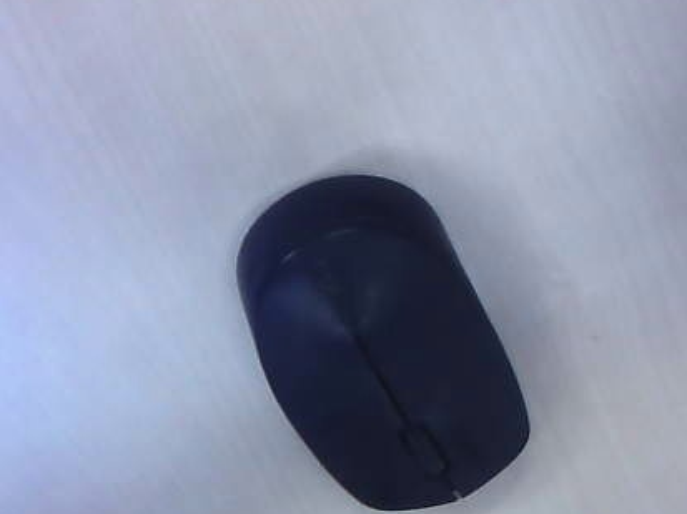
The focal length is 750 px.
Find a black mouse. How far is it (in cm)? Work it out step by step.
Pixel: (388, 370)
Endpoints: (297, 189), (453, 500)
Apparent size = sqrt((453 - 297)**2 + (500 - 189)**2) = 348 px
Real size ~ 9.7 cm
Distance = focal length * real size / apparent size = 750 * 9.7 / 348 = 20.9 cm
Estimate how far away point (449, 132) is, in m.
0.207
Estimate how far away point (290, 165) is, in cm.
21.1
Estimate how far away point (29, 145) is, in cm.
21.2
